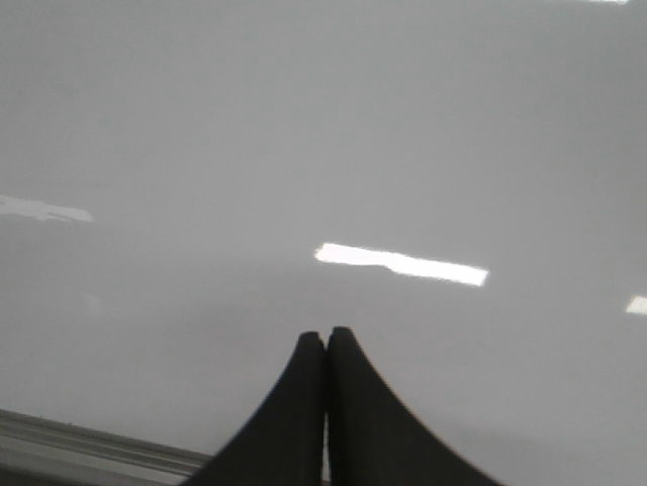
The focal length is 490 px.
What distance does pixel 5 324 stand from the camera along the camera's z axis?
211 millimetres

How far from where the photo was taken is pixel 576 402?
20.6cm

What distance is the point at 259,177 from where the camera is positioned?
0.216m

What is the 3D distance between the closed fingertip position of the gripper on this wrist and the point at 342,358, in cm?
2.2

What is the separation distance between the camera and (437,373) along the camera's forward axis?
209mm

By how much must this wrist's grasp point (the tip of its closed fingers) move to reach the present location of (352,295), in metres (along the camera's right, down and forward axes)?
(0.010, -0.005, 0.095)

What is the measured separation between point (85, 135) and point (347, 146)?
114mm

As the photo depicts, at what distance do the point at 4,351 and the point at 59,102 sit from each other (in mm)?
108

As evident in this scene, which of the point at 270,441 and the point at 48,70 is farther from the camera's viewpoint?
the point at 48,70

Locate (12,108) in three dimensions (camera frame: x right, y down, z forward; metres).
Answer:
(-0.134, -0.053, 0.213)

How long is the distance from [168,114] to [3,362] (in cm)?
12.4

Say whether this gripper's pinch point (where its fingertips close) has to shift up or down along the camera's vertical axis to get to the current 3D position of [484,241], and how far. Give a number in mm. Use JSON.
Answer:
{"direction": "up", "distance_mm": 28}

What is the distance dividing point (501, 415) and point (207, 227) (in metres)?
0.147

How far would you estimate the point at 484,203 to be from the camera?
0.211 m

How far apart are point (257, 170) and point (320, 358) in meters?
0.133

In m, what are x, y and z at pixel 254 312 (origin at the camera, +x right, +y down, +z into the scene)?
(-0.031, 0.034, 0.213)

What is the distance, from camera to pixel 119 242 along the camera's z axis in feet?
0.703

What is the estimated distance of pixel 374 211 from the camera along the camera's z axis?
0.701 ft

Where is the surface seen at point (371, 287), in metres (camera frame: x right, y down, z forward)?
(0.019, 0.023, 0.212)

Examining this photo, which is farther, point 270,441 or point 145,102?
point 145,102

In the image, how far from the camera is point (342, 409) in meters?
0.082

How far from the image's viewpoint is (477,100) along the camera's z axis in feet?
0.703

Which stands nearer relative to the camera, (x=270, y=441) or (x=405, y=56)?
(x=270, y=441)

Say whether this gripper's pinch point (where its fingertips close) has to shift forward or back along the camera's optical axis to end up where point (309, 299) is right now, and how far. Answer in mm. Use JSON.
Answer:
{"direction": "forward", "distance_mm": 95}

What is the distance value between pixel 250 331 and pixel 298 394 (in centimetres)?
13.2
